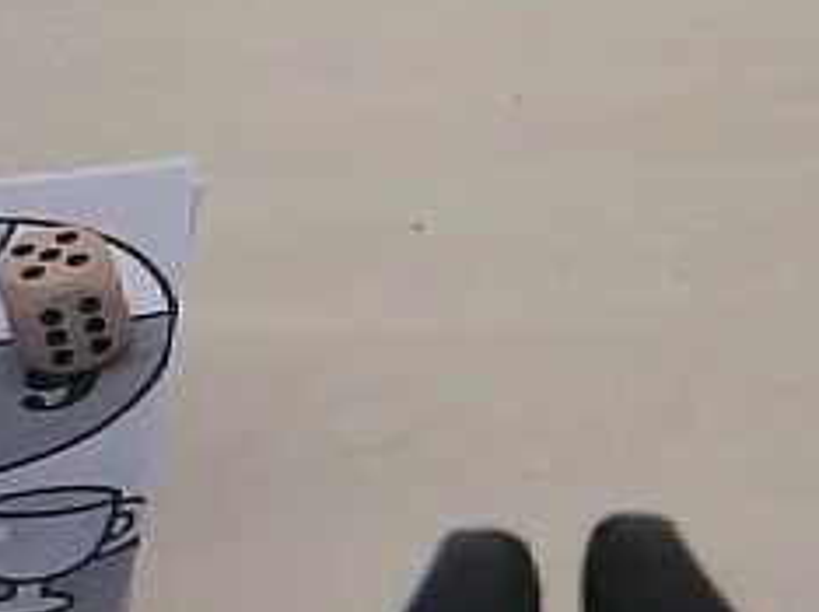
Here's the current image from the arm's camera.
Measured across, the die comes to three centimetres.
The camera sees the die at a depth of forty-three centimetres.
